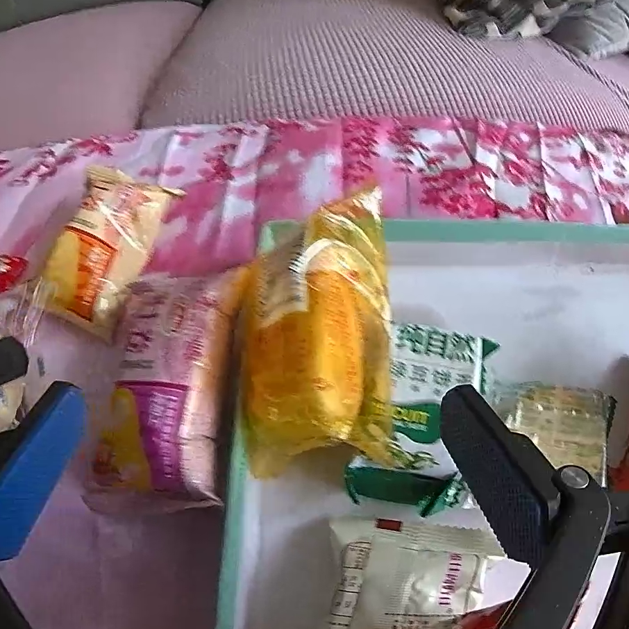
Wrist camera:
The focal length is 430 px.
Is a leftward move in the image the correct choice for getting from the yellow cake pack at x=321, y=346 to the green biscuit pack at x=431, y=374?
no
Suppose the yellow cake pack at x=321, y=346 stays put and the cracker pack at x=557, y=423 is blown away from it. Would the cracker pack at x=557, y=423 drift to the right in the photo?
yes
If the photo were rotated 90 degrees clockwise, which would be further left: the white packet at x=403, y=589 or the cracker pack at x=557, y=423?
the white packet
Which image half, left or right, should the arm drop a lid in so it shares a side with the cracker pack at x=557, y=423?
right
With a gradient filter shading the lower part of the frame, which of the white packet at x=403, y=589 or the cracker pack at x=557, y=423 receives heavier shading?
the white packet
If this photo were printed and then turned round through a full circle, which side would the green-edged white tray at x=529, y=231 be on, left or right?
right
